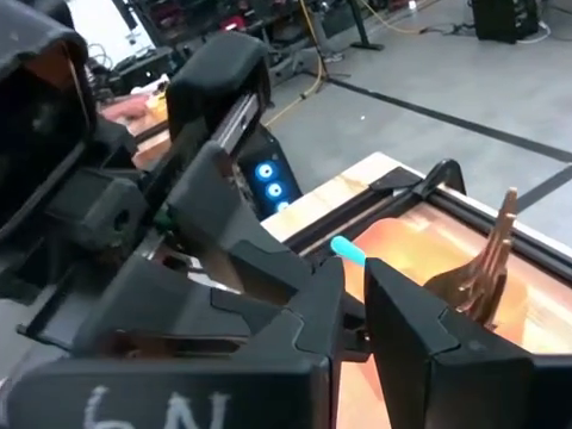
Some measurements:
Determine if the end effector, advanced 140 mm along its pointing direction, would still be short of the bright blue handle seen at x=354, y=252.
Yes
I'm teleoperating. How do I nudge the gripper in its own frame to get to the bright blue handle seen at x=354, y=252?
Right by 23 mm, then down by 136 mm, then forward by 288 mm
